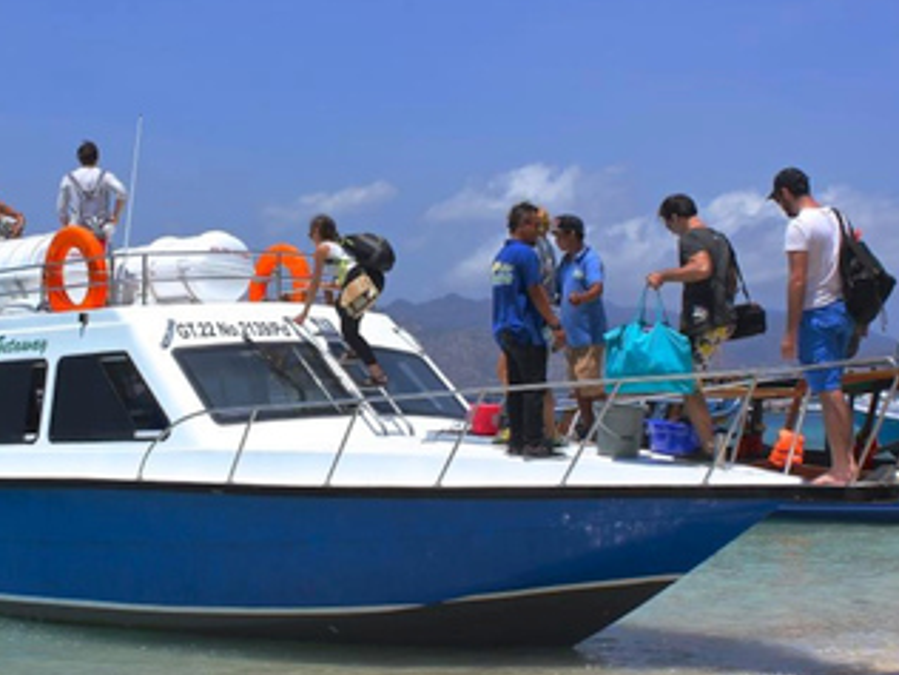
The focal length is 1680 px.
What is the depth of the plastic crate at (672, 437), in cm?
932.8
